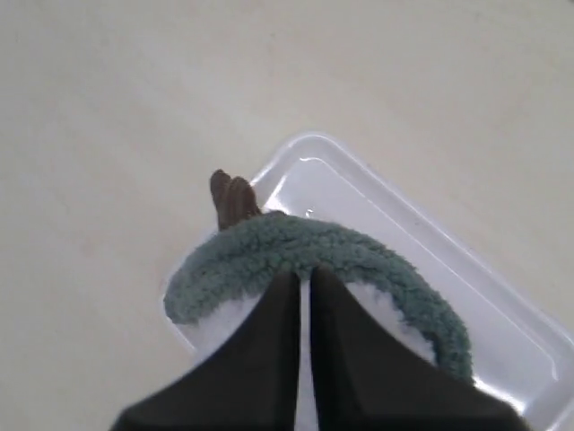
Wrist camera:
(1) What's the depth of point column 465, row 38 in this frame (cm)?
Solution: Its depth is about 34.0 centimetres.
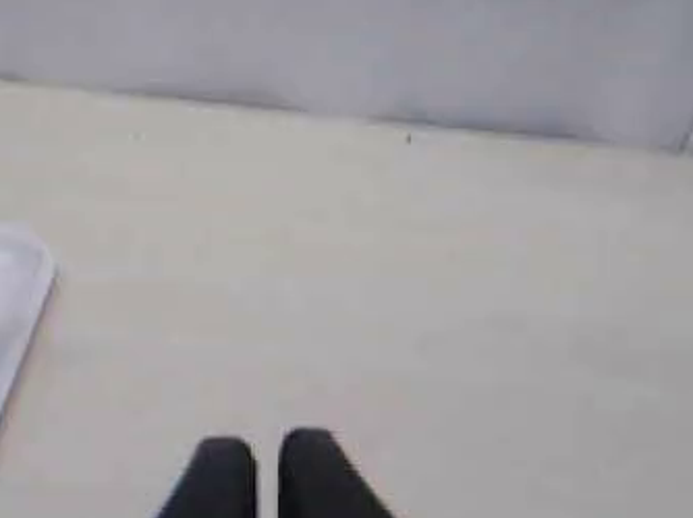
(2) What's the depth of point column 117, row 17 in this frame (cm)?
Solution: Its depth is about 61.3 centimetres.
